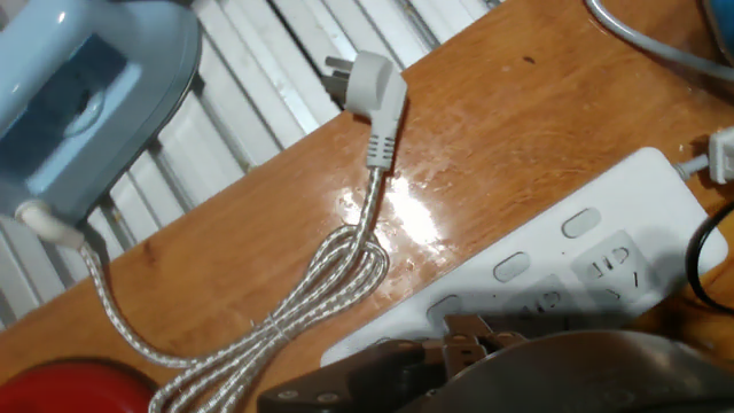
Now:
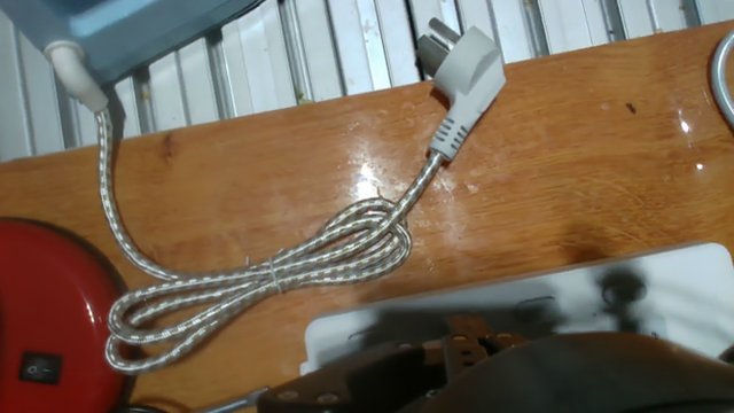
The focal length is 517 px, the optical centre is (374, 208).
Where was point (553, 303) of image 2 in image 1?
[523, 257]
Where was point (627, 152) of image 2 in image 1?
[542, 99]
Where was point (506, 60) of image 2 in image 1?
[405, 65]
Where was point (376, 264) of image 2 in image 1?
[364, 283]
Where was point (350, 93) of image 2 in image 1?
[286, 146]
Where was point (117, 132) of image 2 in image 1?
[103, 258]
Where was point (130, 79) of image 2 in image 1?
[98, 210]
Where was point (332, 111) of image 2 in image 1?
[277, 168]
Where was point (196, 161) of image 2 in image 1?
[178, 256]
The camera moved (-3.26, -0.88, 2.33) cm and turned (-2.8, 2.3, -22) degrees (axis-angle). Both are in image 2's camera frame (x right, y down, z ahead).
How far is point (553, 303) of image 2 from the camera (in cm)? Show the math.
Same point in image 1: (523, 257)
Lens distortion: small
With the camera's turn undone = (523, 257) rotated by (2.8, -2.3, 22) degrees = (477, 279)
Parallax in x = 477 - 553 = -76 px
Pixels from centre = 477 - 374 = 103 px
Depth = (focal length · move right - pixels from centre · move ahead) / parallax = (517 · (-3.26) - 103 · 2.33) / (-76) = (-1685.42 - 239.99) / (-76) = -1925.41 / (-76) = 25.3 cm
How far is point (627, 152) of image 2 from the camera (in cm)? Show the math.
Same point in image 1: (542, 99)
Lens distortion: small
With the camera's turn undone = (542, 99) rotated by (2.8, -2.3, 22) degrees = (554, 142)
Parallax in x = 554 - 627 = -73 px
Pixels from centre = 554 - 374 = 180 px
Depth = (focal length · move right - pixels from centre · move ahead) / parallax = (517 · (-3.26) - 180 · 2.33) / (-73) = (-1685.42 - 419.4) / (-73) = -2104.82 / (-73) = 28.8 cm
